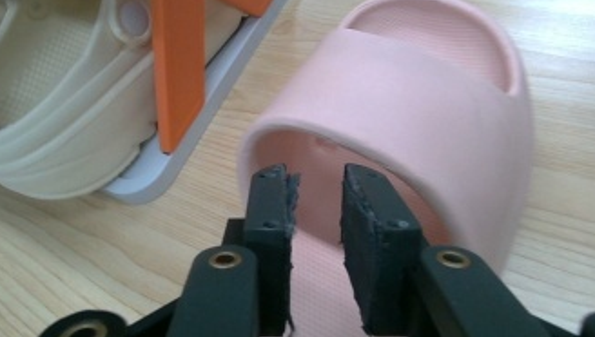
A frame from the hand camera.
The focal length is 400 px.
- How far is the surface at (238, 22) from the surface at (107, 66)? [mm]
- Looks like 92 mm.
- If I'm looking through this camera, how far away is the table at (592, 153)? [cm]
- About 18.0 cm.
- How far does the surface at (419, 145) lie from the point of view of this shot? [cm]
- 11.6 cm, roughly.
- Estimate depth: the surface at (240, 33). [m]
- 0.248 m or so.
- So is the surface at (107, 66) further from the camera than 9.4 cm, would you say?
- yes
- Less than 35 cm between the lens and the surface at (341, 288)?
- yes
